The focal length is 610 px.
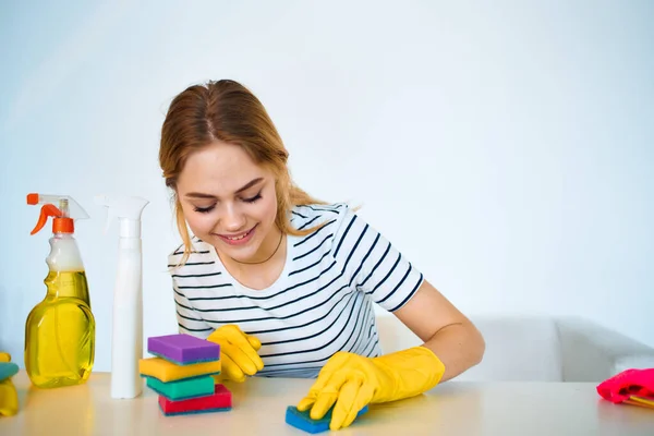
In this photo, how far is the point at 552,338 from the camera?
1.66m

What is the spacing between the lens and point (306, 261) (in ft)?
3.74

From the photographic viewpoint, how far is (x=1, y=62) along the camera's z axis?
2.10 metres

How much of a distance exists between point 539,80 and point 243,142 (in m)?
1.30

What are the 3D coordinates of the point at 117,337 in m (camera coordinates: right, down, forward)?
(-0.28, 0.16, 0.80)

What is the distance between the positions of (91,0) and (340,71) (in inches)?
35.5

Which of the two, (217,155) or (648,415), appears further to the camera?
(217,155)

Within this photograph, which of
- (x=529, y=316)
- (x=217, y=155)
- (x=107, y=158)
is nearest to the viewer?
(x=217, y=155)

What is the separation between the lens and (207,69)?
2.10 m

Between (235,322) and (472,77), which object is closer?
(235,322)

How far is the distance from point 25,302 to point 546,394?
1869mm

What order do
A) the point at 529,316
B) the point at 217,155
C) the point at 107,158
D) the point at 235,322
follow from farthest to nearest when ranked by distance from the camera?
the point at 107,158 > the point at 529,316 > the point at 235,322 > the point at 217,155

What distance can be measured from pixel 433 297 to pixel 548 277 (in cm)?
100

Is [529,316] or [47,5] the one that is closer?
[529,316]

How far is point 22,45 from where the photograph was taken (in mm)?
2104

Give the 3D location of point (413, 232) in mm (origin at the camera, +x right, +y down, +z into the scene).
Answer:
(285, 48, 2008)

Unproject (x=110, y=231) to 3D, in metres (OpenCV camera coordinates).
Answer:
(-0.75, 0.05, 2.13)

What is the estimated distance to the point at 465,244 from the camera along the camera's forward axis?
1.97m

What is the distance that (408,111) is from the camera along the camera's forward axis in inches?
79.2

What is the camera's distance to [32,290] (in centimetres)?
211

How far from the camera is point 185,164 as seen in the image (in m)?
0.98

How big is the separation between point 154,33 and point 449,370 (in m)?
1.66

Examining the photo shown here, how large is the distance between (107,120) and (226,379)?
56.9 inches
